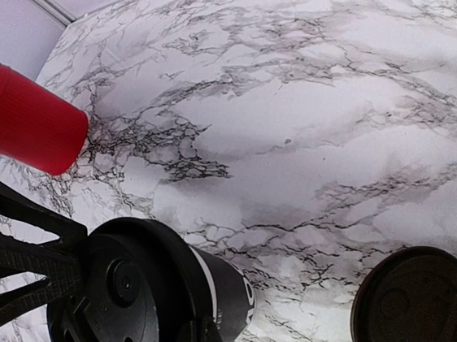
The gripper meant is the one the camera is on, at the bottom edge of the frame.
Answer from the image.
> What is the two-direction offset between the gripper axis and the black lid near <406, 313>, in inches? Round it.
Aligning the claw with the black lid near <406, 313> in the gripper frame takes 5 inches right and 1 inch down.
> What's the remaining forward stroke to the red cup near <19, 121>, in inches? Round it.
The red cup near <19, 121> lies ahead of the gripper tips, along the gripper axis, by 9 inches.
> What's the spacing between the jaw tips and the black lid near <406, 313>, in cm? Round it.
Straight-line range from the fingertips to the black lid near <406, 313>: 12 centimetres.
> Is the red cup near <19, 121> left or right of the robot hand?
In the photo, the red cup near <19, 121> is found to the left of the gripper.
